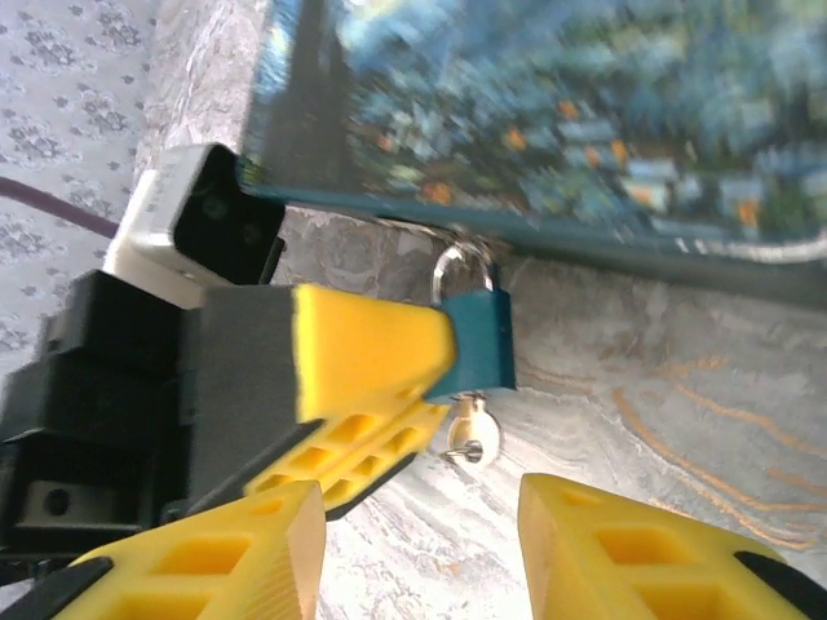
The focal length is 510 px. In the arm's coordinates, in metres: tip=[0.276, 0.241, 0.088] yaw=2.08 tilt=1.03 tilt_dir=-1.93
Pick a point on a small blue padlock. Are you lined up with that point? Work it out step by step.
Small blue padlock: at (476, 339)
Spot straight below the gripper: (607, 480)
Error right in the image ≈ -0.003 m
Error up in the image ≈ 0.034 m
Image right, in the arm's axes = (cos(yaw), sin(yaw)) = (cos(2.08), sin(2.08)) = (-0.487, 0.873)
Image up, in the arm's axes = (-sin(yaw), cos(yaw)) = (-0.873, -0.487)
Move = error right × image right + error up × image up = -0.003 × (-0.487, 0.873) + 0.034 × (-0.873, -0.487) = (-0.028, -0.019) m
New position = tip + move = (0.276, 0.241) + (-0.028, -0.019) = (0.248, 0.222) m
Distance to move = √((-0.028)² + (-0.019)²) = 0.034 m
Lined up (within 0.02 m)? 0.034 ≥ 0.02, so no
